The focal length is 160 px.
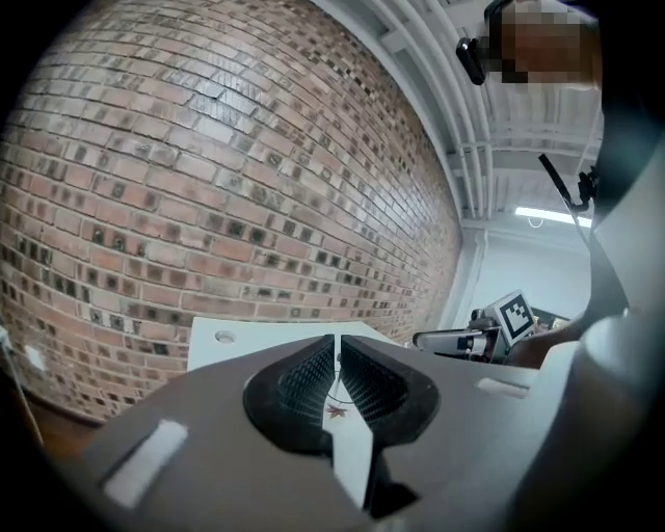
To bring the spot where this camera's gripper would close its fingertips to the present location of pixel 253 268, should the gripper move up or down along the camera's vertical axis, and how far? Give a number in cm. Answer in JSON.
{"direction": "up", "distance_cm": 3.6}

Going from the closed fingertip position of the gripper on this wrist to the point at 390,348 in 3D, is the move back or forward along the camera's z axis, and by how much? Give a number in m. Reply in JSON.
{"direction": "back", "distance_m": 0.024}

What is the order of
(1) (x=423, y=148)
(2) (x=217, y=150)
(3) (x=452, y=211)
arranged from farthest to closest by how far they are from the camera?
(3) (x=452, y=211) → (1) (x=423, y=148) → (2) (x=217, y=150)

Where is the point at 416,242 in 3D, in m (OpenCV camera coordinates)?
(0.651, -0.163, 1.165)

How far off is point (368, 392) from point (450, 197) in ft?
7.811

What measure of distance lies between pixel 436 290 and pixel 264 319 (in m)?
2.243

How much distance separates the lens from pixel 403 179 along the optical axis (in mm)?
890

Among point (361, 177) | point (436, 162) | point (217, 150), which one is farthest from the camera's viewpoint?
point (436, 162)

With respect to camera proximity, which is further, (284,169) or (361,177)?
(361,177)

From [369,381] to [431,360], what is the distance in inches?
1.43

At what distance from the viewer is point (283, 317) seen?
1.863 feet

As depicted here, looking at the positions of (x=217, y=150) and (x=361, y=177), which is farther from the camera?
(x=361, y=177)

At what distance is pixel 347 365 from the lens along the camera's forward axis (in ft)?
0.317

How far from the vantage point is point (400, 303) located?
1216mm

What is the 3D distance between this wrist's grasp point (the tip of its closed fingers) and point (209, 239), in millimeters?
453

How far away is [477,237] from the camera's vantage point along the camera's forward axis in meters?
2.324

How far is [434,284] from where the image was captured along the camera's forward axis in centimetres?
181.1

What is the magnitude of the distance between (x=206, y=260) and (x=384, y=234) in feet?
2.726

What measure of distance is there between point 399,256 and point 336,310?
0.588 metres

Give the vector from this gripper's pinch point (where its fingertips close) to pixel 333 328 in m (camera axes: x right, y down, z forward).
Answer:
(-0.015, 0.249, 0.577)

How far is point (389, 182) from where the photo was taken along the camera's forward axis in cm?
80.0

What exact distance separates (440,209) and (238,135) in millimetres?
1802

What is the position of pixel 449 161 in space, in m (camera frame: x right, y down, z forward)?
(1.577, -1.396, 1.645)

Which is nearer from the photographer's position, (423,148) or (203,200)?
(203,200)

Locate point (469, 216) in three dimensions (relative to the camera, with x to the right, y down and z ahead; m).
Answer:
(2.568, -0.887, 2.391)

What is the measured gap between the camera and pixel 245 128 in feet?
1.123

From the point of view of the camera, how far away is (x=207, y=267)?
0.375 m
